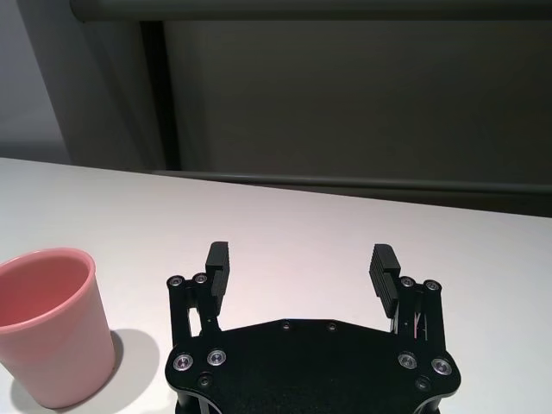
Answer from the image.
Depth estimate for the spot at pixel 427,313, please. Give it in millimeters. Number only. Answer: 131
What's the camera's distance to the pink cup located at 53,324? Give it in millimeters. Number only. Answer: 181
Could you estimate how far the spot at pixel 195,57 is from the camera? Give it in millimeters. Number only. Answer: 851
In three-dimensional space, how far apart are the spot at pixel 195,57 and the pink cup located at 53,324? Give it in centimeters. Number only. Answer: 81.0
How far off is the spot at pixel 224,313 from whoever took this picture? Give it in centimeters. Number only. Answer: 28.3
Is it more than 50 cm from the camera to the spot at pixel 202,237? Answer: No.
